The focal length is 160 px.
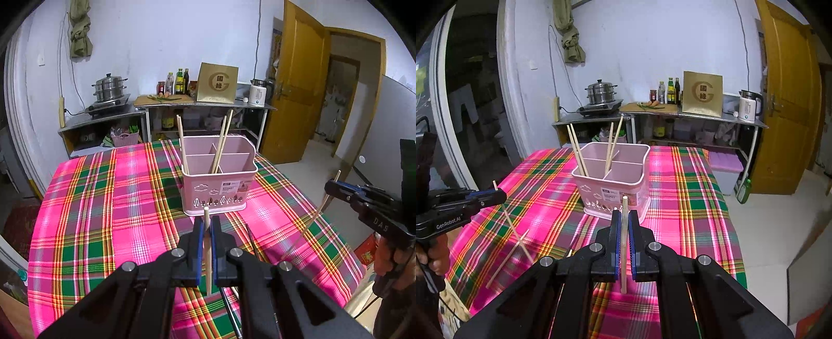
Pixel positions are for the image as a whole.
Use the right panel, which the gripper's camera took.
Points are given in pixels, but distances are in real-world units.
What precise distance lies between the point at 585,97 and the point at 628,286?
1778mm

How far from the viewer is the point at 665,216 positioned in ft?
1.09

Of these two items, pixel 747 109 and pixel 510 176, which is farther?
pixel 747 109

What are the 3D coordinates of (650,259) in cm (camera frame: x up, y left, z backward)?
(-4.3, -1.4, -7.3)

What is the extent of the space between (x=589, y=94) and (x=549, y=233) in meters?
1.27

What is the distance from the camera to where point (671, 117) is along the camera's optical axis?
1366mm

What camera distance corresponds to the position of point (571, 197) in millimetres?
421

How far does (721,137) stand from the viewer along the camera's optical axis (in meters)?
1.27

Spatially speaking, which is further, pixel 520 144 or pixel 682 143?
pixel 682 143

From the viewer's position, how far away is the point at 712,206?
33.2 cm

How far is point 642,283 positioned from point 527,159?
0.70m

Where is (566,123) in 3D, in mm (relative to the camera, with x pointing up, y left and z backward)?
(446, 502, -1292)

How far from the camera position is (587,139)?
4.783 ft

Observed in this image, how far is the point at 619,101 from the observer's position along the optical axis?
1.35m

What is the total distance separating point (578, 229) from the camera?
0.33m

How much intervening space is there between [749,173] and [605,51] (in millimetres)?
1834

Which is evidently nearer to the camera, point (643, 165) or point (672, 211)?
point (643, 165)
